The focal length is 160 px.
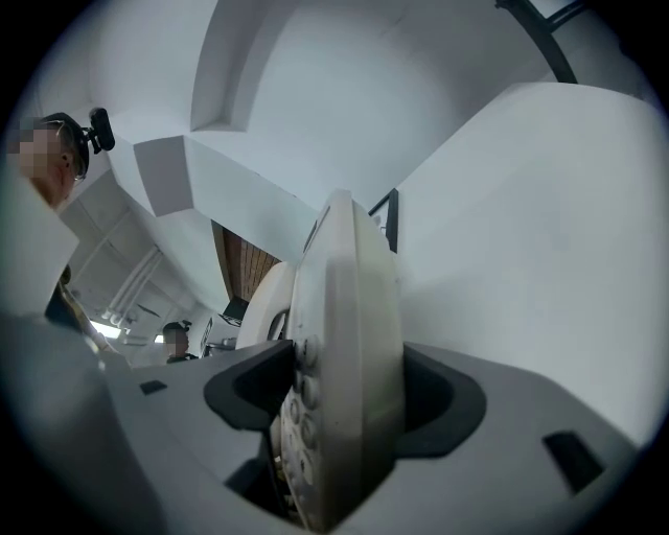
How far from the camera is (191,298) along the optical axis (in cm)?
334.2

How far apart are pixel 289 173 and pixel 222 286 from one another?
5.730ft

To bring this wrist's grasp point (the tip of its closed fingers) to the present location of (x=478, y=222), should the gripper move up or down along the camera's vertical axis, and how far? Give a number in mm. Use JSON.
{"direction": "up", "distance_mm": 97}

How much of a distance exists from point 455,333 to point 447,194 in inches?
7.45

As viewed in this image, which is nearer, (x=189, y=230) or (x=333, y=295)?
(x=333, y=295)

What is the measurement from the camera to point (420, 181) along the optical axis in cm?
26.9

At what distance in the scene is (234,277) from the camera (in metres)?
1.66

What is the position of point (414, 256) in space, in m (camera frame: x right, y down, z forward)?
(0.102, -0.009, 0.194)

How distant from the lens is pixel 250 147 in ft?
1.49

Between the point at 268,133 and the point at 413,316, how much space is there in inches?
27.99

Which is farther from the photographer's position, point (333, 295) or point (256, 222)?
point (256, 222)

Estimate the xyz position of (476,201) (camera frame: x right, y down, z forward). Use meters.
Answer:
(0.165, -0.074, 0.143)

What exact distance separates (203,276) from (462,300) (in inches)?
90.84

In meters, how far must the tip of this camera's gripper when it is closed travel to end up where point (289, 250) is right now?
0.59

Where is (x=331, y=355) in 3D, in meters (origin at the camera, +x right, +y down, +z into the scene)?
(-0.002, 0.035, 0.055)

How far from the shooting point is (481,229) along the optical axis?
12.6 cm

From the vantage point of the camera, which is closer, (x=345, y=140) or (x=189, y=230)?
(x=345, y=140)

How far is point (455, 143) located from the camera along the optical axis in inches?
8.46

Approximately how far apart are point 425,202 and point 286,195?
40.0cm

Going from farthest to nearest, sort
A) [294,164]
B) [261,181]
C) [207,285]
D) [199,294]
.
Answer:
1. [199,294]
2. [207,285]
3. [294,164]
4. [261,181]

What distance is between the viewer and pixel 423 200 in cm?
23.4

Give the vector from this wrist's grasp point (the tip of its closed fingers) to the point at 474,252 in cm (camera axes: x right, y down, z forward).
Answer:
(14.1, -6.4, 1.8)

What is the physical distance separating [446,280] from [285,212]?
0.51 meters

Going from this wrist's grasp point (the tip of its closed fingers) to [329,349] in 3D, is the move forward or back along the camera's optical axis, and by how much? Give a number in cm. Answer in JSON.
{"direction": "back", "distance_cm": 5.1}

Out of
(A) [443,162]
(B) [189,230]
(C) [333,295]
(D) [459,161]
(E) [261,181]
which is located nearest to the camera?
(C) [333,295]

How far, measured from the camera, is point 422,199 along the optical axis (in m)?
0.24

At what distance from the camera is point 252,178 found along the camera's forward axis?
0.44m
